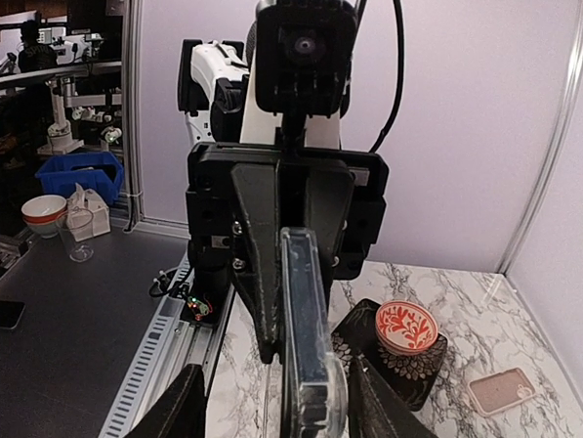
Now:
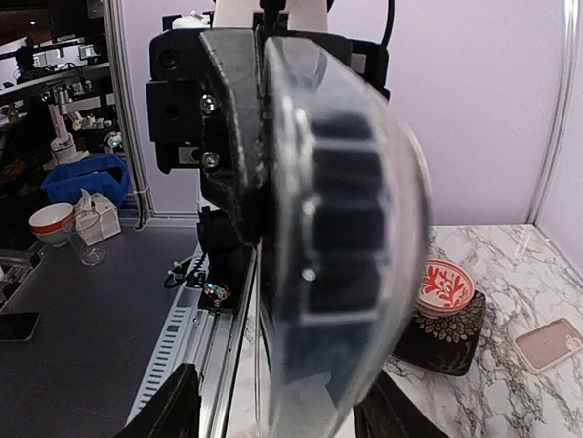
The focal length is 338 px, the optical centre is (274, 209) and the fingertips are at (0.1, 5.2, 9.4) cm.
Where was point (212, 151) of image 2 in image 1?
[240, 257]
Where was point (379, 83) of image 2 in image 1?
[379, 193]
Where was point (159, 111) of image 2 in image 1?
[197, 214]
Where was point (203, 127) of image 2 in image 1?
[233, 240]
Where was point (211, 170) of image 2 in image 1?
[238, 270]
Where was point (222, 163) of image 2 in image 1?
[246, 267]
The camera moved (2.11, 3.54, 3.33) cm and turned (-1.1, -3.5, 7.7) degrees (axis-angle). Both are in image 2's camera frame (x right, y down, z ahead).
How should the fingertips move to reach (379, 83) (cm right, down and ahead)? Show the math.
Same point in image 1: (379, 193)
Lens distortion: too large to triangulate
Depth by eye: about 13.7 cm
Right of the camera: about 4.6 cm
Down from the camera: about -5.5 cm
Offset = (right, down, depth) - fingertips = (4.6, -5.5, 13.7) - (0.1, 5.2, 9.4) = (4.5, -10.7, 4.3) cm
Would the fingertips close on that exact spot? no
